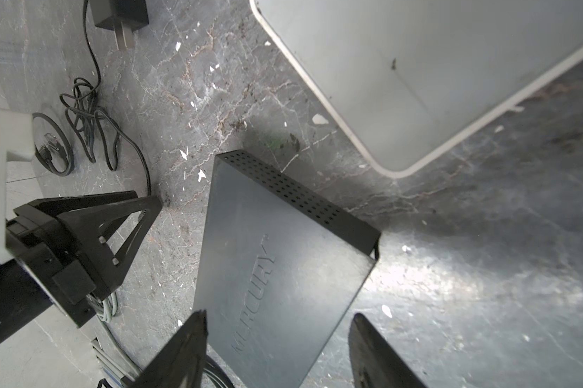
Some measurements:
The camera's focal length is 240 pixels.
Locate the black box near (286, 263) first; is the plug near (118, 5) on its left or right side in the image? left
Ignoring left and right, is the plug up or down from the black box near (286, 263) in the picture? up
